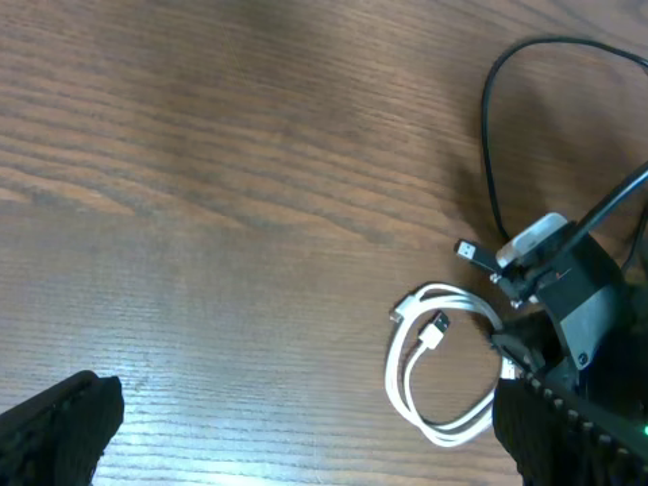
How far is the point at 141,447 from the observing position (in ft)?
0.92

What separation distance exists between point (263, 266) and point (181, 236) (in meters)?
0.06

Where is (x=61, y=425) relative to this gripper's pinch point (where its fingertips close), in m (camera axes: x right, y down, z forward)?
(-0.046, 0.001, -0.014)

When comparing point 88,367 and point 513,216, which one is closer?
point 88,367

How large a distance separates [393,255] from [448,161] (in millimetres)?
89

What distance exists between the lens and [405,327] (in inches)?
13.18

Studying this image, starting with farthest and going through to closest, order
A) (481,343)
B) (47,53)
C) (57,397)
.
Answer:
(481,343), (47,53), (57,397)

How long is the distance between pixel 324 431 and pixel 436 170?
0.702ft

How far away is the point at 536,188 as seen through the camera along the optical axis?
374mm

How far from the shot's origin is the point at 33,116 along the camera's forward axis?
266 millimetres

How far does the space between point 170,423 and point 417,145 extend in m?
0.27

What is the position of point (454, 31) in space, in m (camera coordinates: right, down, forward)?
(0.105, -0.170, 0.354)

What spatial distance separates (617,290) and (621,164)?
21.5cm

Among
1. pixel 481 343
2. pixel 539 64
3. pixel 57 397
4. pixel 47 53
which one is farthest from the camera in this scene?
pixel 539 64

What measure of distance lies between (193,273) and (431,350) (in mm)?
188

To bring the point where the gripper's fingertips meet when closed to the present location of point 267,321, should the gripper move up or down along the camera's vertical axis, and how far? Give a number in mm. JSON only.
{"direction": "down", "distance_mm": 21}

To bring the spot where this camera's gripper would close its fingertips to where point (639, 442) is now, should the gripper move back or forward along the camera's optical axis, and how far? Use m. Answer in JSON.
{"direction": "back", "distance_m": 0.027}

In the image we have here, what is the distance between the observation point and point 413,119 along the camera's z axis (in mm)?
342

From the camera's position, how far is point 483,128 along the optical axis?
35.8 cm

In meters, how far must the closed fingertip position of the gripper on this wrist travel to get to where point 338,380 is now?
0.23

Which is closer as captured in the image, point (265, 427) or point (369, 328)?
point (265, 427)

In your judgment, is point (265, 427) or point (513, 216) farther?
point (513, 216)

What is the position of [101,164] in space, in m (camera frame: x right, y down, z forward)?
(-0.143, -0.051, 0.277)

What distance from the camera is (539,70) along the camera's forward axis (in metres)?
0.38

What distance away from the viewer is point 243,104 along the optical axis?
30.4 cm

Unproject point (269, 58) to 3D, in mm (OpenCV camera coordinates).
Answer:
(-39, -131, 310)

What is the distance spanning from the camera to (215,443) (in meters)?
0.29
